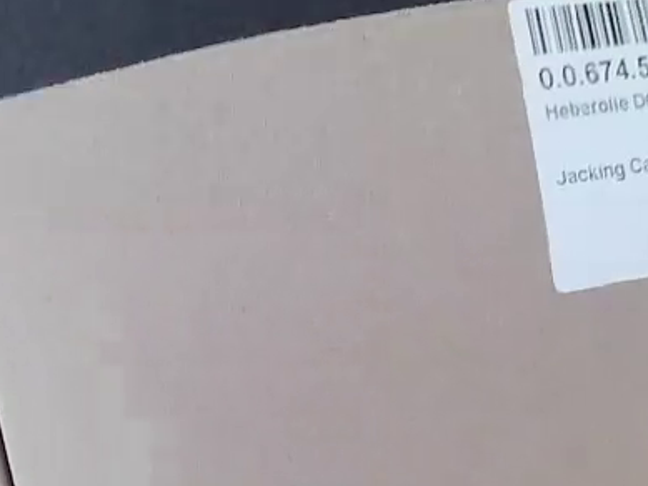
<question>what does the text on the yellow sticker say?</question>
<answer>the sticker is white, and its cut-off text includes "jacking ca"</answer>
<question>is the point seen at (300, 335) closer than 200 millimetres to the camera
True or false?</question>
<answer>True</answer>
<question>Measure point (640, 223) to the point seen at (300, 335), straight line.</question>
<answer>56 millimetres</answer>
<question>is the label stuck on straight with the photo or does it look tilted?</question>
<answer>slightly tilted</answer>
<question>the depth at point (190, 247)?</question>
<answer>140 millimetres</answer>
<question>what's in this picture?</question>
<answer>a close-up of a plain brown cardboard surface with a white barcode label partly in view at the top right, against a dark background.</answer>
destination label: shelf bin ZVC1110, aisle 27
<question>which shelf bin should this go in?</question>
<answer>ZVC1110</answer>
